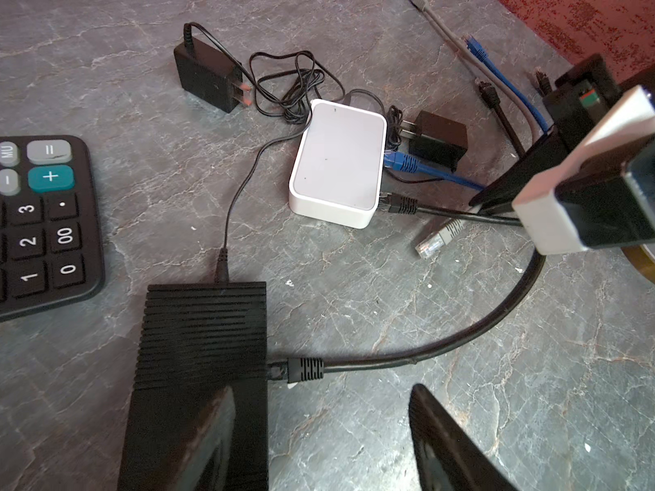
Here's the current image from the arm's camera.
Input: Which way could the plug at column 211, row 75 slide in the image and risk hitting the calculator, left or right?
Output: left
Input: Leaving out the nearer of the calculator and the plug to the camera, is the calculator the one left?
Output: no
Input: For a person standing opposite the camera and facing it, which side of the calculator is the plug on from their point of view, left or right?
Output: left
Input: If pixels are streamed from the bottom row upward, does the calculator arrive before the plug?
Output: yes
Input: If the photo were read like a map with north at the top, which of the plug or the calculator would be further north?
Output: the plug
